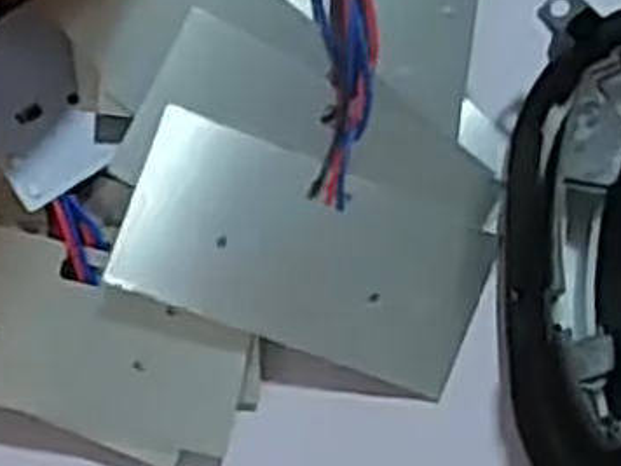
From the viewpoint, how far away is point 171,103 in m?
0.335

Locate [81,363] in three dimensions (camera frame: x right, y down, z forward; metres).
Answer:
(-0.065, 0.037, 0.356)

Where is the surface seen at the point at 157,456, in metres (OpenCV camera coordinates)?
(-0.044, 0.064, 0.356)

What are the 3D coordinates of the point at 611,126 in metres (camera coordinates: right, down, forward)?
(0.076, -0.027, 0.314)

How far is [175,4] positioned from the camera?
1.104 ft

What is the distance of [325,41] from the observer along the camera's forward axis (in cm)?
33.6

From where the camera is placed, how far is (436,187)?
1.132ft

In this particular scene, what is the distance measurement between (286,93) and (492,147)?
59 millimetres

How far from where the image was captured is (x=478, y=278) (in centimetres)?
34.9

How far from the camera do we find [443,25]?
1.136 ft

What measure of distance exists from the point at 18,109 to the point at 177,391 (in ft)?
0.294

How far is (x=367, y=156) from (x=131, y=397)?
0.096m

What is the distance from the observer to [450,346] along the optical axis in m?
0.349

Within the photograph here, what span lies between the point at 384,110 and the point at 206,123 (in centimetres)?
4.9

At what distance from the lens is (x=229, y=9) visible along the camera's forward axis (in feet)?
1.105

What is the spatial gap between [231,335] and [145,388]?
30 mm

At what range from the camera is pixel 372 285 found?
1.115 feet

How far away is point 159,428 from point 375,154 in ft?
0.325
